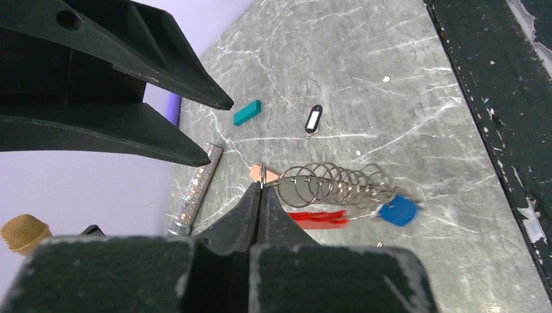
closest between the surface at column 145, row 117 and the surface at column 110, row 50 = surface at column 110, row 50
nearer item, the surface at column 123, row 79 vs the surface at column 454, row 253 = surface at column 123, row 79
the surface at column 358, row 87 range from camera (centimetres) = 41.0
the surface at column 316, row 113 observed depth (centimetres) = 45.4
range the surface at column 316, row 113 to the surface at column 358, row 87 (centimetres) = 7.8
